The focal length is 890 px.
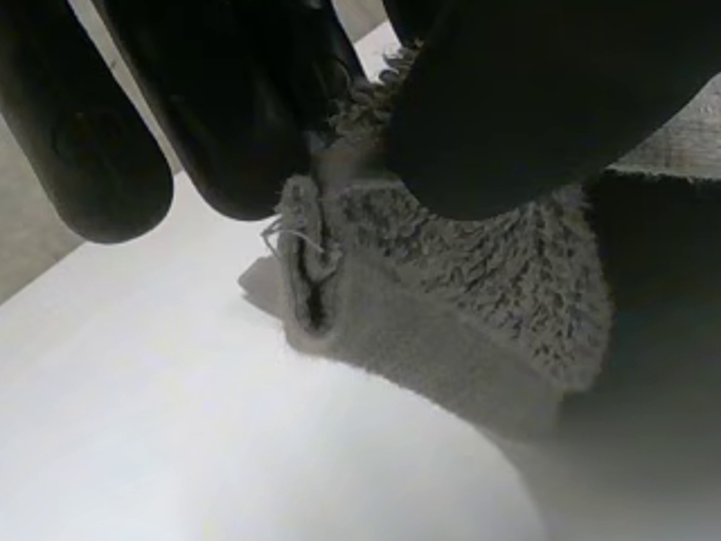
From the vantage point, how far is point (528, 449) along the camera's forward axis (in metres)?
0.28

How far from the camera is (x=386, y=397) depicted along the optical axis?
0.34m

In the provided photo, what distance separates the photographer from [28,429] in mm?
489

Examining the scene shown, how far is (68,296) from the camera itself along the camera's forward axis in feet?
2.05

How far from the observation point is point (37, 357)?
0.57 metres

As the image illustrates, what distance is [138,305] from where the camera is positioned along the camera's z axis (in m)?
0.55

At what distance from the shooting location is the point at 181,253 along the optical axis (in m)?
0.58

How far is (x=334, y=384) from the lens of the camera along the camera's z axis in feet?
1.19

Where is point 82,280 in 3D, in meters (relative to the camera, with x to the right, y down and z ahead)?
(-0.201, 0.007, 0.637)

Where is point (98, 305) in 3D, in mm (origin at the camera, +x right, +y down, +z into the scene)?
(-173, 23, 583)

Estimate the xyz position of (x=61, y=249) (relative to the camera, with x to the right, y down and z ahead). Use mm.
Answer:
(-240, -17, 705)

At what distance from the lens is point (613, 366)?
0.923 ft
